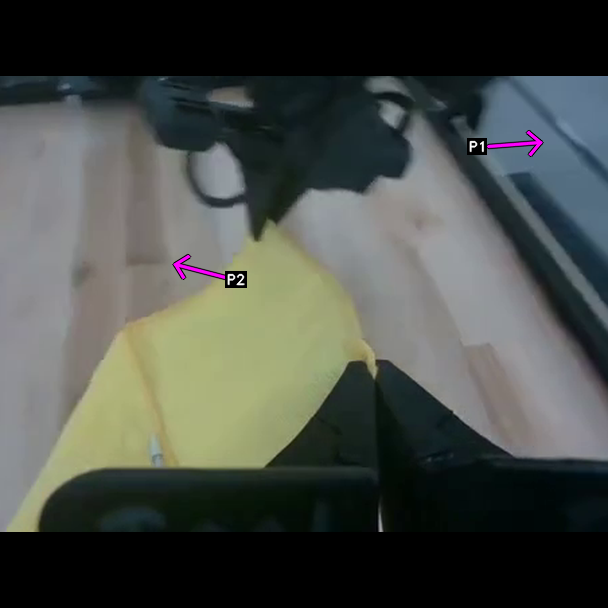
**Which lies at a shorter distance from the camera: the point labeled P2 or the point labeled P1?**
the point labeled P2

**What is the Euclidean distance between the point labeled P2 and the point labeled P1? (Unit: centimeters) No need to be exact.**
208 cm

